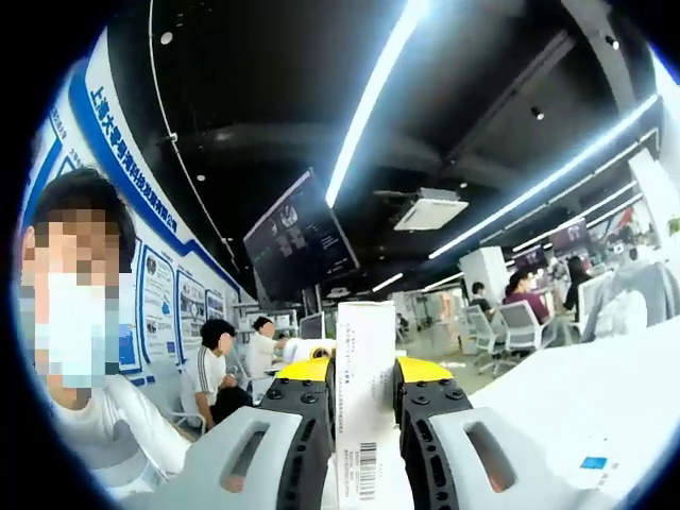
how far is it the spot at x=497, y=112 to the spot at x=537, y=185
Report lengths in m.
2.012 m
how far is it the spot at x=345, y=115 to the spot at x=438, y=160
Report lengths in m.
1.420 m
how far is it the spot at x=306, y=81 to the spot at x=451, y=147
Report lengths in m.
1.879 m
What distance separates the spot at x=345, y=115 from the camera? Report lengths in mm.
1869 mm
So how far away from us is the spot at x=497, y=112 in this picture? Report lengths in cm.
180.5 cm
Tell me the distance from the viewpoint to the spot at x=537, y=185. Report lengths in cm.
297.9 cm
